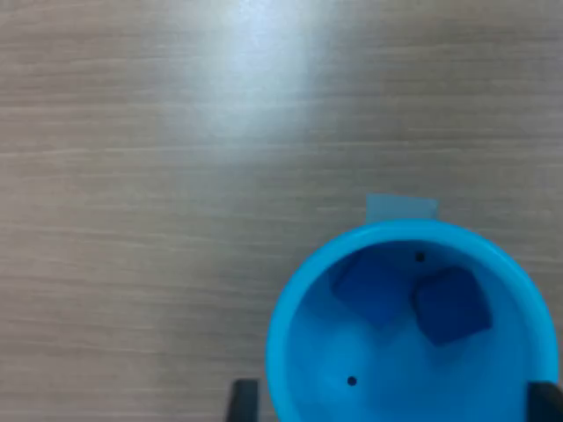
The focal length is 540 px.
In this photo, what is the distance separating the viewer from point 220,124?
26.6 centimetres

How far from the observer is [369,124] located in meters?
0.260

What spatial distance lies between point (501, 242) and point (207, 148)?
14.9 centimetres

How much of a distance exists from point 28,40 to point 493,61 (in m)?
0.227

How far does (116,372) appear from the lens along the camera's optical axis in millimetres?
273

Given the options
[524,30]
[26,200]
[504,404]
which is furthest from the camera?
[26,200]

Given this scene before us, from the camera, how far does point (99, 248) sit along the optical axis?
27.2 centimetres

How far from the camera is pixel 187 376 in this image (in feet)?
0.888

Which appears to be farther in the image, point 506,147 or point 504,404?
point 506,147

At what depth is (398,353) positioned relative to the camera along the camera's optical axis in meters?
0.255

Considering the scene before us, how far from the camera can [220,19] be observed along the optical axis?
26.4cm

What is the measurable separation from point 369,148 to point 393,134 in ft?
0.044

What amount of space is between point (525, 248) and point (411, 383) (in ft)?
0.274

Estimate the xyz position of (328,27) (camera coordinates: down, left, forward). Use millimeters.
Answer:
(-89, -23, 260)

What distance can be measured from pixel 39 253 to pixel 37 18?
0.387ft

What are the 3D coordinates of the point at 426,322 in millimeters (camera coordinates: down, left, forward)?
(47, -63, 232)

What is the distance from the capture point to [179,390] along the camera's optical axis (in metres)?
0.271

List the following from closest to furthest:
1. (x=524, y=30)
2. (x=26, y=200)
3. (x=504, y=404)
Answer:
(x=504, y=404) → (x=524, y=30) → (x=26, y=200)

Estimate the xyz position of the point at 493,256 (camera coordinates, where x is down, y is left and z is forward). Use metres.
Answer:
(0.015, -0.072, 0.184)

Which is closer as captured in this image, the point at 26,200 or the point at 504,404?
the point at 504,404

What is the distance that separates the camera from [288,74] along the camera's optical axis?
262mm

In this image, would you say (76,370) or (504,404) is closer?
(504,404)

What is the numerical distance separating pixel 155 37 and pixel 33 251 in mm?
124
